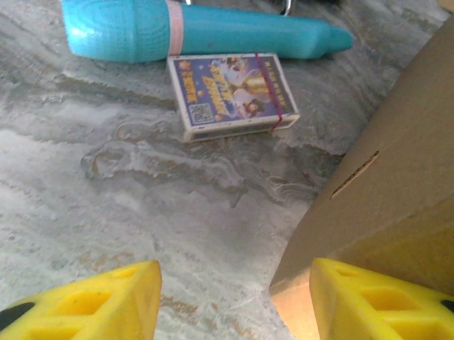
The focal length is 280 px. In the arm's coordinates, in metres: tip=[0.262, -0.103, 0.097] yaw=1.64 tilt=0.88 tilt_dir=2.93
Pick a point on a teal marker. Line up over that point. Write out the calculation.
Teal marker: at (213, 32)
Going straight down, the gripper lands at: (189, 279)
Offset right in the picture ≈ 0.000 m
Offset up in the picture ≈ 0.162 m
Picture right, in the arm's axes = (cos(yaw), sin(yaw)) = (cos(1.64), sin(1.64)) = (-0.069, 0.998)
Picture up, in the arm's axes = (-sin(yaw), cos(yaw)) = (-0.998, -0.069)
Move = offset right × picture right + offset up × picture up = 0.000 × (-0.069, 0.998) + 0.162 × (-0.998, -0.069) = (-0.162, -0.011) m
Goal = tip + move = (0.262, -0.103) + (-0.162, -0.011) = (0.100, -0.114) m
Length of the move = √((-0.162)² + (-0.011)²) = 0.162 m
Lined up to begin with (within 0.02 m)? 0.162 ≥ 0.02, so no
